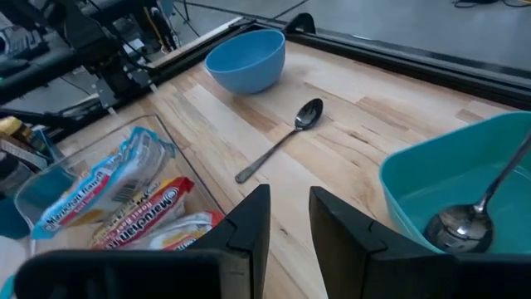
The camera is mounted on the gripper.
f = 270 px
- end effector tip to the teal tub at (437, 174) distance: 22.4 cm
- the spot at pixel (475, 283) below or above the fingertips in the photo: below
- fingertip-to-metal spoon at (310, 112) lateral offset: right: 5.4 cm
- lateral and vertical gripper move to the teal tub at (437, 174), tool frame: right: 16.0 cm / down: 6.0 cm
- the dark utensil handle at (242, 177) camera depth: 35.9 cm
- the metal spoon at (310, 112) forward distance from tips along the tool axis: 28.8 cm
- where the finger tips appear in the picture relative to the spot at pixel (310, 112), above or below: below
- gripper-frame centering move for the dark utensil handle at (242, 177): left: 4.1 cm / down: 10.3 cm
